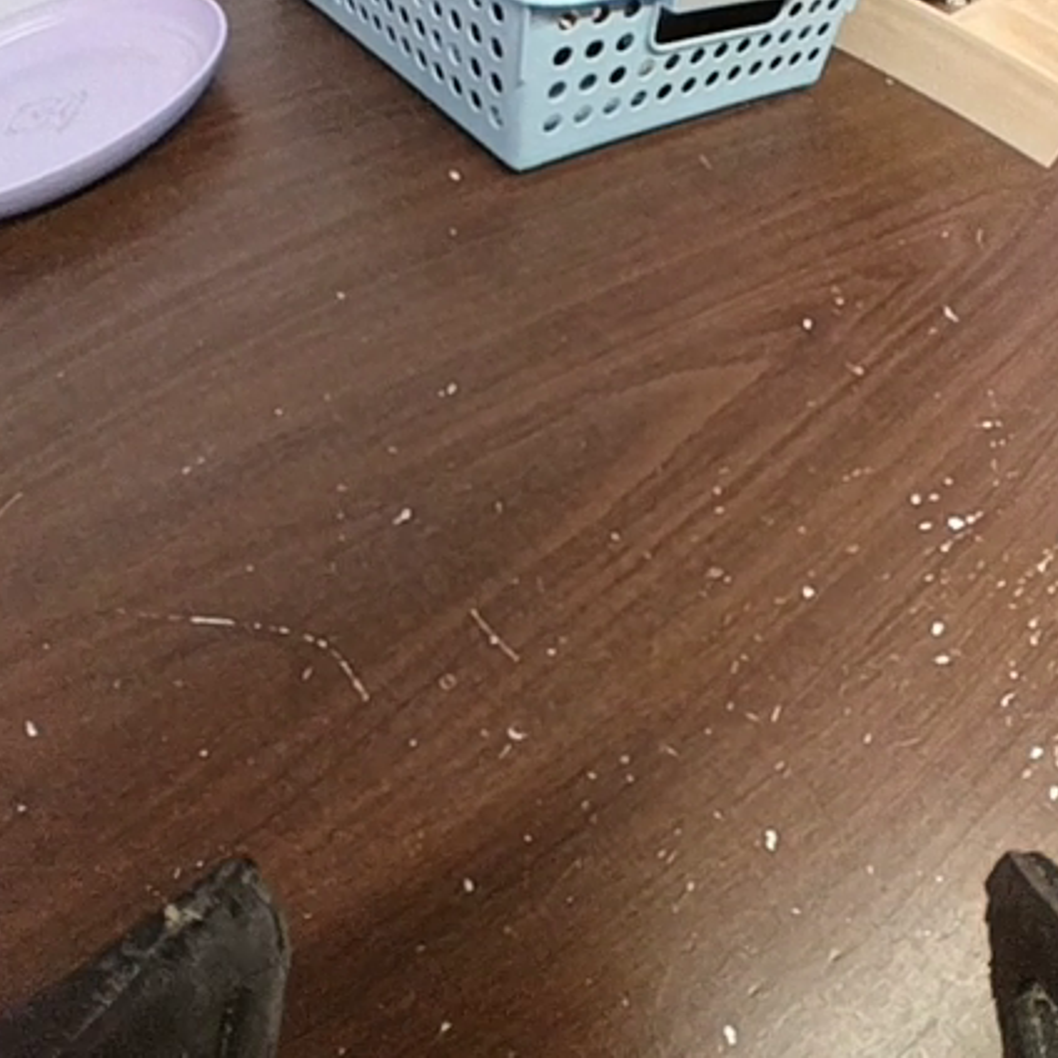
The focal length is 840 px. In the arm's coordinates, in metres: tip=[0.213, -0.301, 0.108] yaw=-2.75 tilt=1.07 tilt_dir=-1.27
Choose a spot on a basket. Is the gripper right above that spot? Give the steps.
Basket: pixel (547, 78)
Going straight down, the gripper lands at: (567, 958)
Offset right in the picture ≈ -0.024 m
Offset up in the picture ≈ 0.275 m
Picture right, in the arm's axes = (cos(yaw), sin(yaw)) = (cos(-2.75), sin(-2.75)) = (-0.924, -0.382)
Picture up, in the arm's axes = (-sin(yaw), cos(yaw)) = (0.382, -0.924)
Move = offset right × picture right + offset up × picture up = -0.024 × (-0.924, -0.382) + 0.275 × (0.382, -0.924) = (0.127, -0.245) m
Goal = tip + move = (0.213, -0.301) + (0.127, -0.245) = (0.340, -0.546) m
Distance to move = √(0.127² + (-0.245)²) = 0.276 m
Lined up (within 0.02 m)? 0.276 ≥ 0.02, so no
